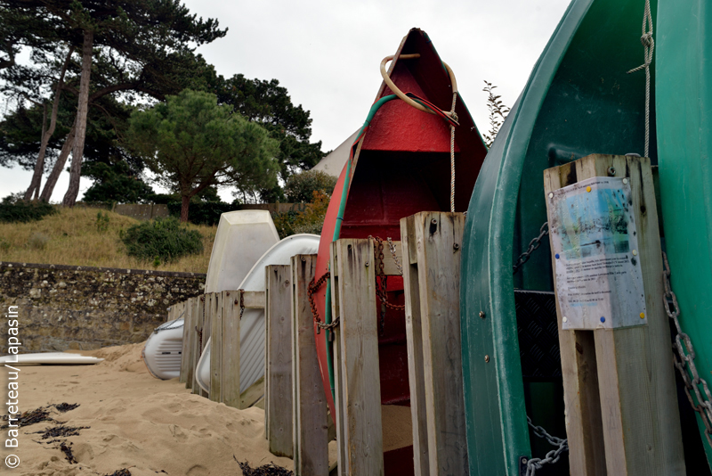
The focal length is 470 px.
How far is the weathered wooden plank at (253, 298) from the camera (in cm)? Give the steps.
Edge pixels: (242, 302), (265, 302)
Real span ≈ 19.1 cm
Span in the image = 265 - 242 = 23 px
Depth = focal length · real span / span in the image = 470 · 19.1 / 23 = 390.3 cm
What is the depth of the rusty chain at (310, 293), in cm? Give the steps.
Edge pixels: (321, 276), (318, 333)
Real span ≈ 30.0 cm
Span in the image = √((321 - 318)² + (333 - 276)²) = 57 px
Depth = focal length · real span / span in the image = 470 · 30.0 / 57 = 247.4 cm
